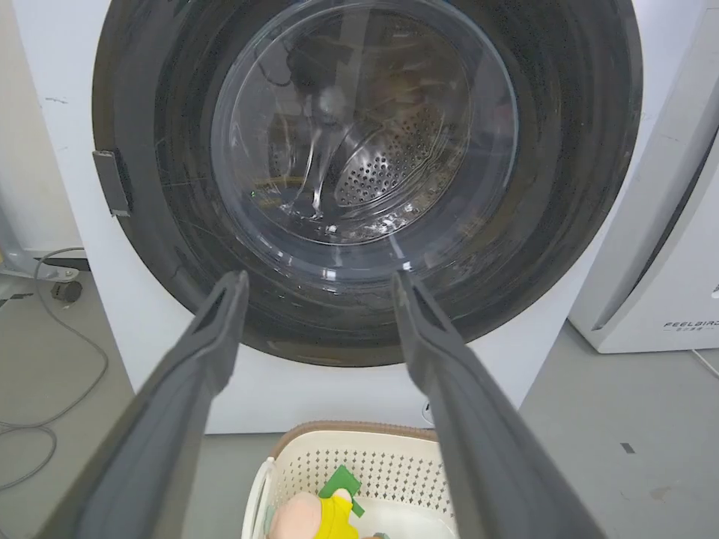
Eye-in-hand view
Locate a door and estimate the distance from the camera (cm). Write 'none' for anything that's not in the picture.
(x=563, y=188), 36.8 cm
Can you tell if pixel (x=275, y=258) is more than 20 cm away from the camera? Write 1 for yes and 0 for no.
1
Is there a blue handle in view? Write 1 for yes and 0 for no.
0
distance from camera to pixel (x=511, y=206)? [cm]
Approximately 39.3 cm.
